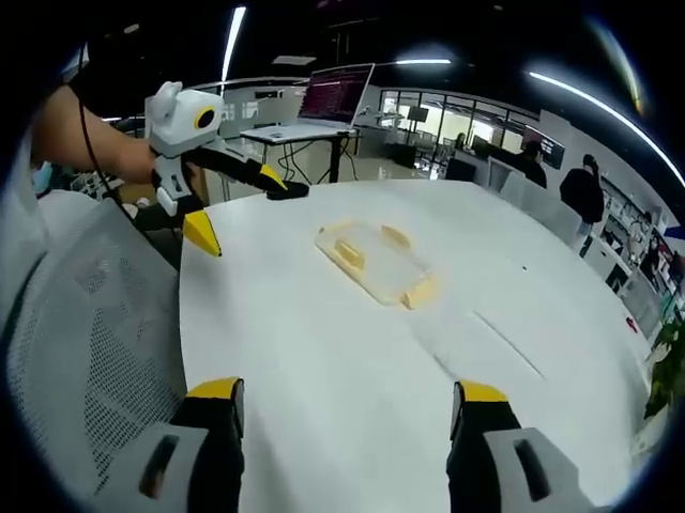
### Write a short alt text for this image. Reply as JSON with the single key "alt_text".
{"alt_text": "Wide-angle view of yellow-tipped grippers around a white table holding a clear rectangular item, with an office in the background"}

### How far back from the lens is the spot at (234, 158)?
22.2 cm.

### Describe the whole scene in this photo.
A wide-angle view looks across a white table with a clear, shallow rectangular item with pale yellow pieces on it. At the left, a person's arm is beside a white and black gripper with yellow tips, and two more yellow-tipped gripper fingers show at the bottom edge. Behind the table is a large office-like room with a screen on a desk, strip lights on a dark ceiling and people in dark clothes.

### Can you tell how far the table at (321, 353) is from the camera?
21.0 cm.

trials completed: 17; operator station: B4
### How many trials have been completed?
17 trials have been completed.

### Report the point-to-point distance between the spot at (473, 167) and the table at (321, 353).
400.8 cm.

